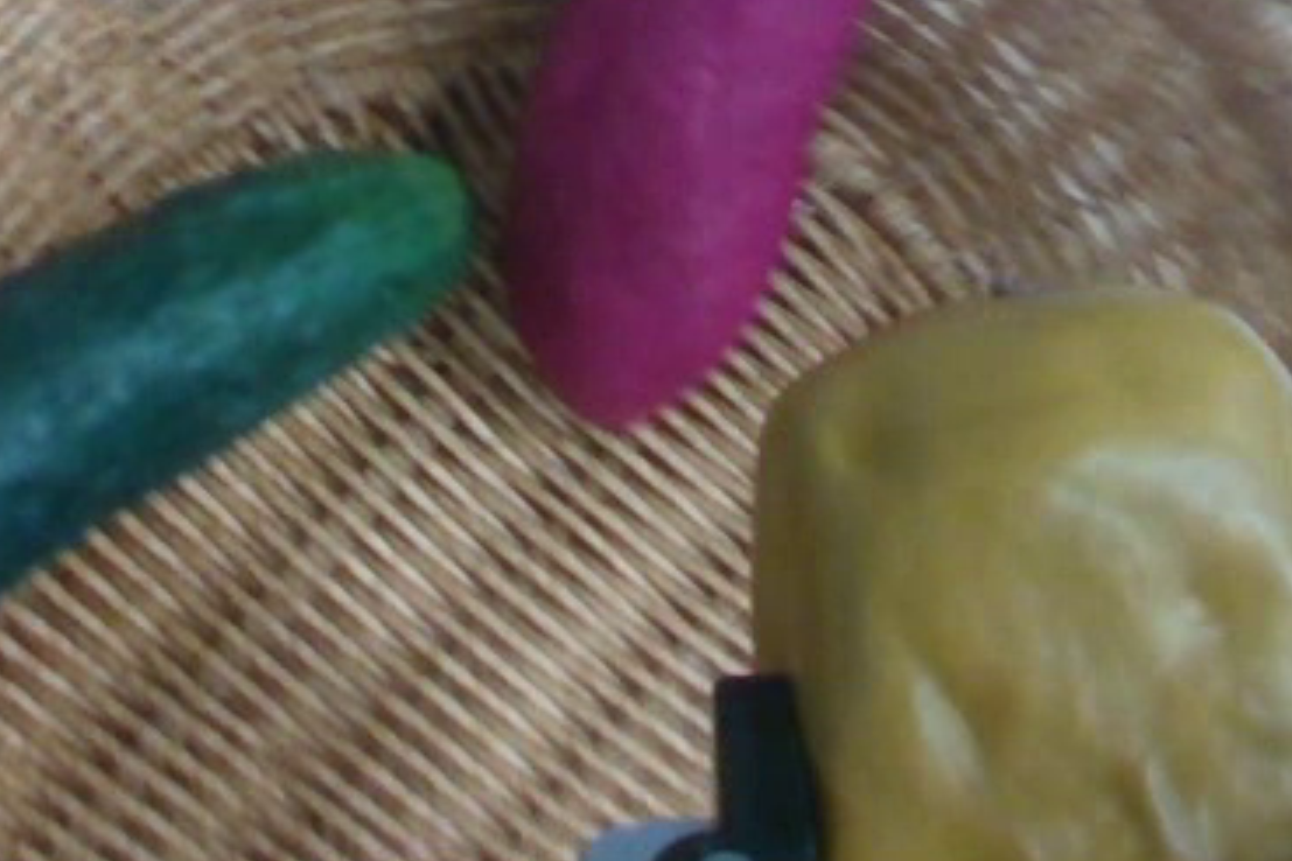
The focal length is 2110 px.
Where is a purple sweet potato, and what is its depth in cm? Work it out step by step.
Pixel: (698, 43)
Edges: (567, 7), (828, 99)
Apparent size = sqrt((828 - 567)^2 + (99 - 7)^2) = 277 px
True size: about 4.2 cm
Distance = focal length * true size / apparent size = 2110 * 4.2 / 277 = 32.0 cm
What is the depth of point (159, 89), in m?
0.353
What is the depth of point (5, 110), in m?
0.343
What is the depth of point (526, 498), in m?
0.356
